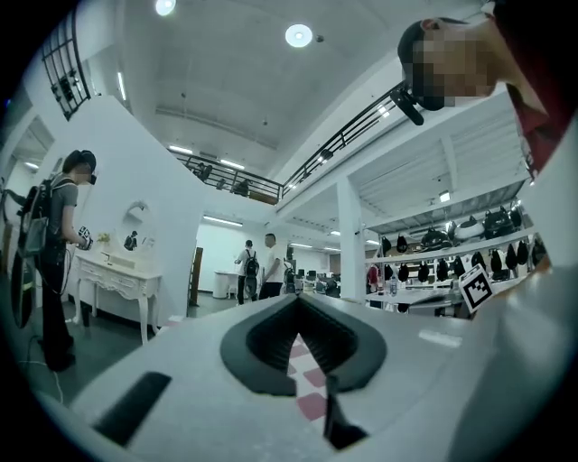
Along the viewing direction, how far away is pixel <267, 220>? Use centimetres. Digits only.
430.3
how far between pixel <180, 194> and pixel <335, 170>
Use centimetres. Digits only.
236.4
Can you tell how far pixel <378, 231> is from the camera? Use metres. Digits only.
1.763
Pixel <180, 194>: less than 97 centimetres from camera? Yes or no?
No
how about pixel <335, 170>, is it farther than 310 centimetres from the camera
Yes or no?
No
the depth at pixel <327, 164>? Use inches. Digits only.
86.2
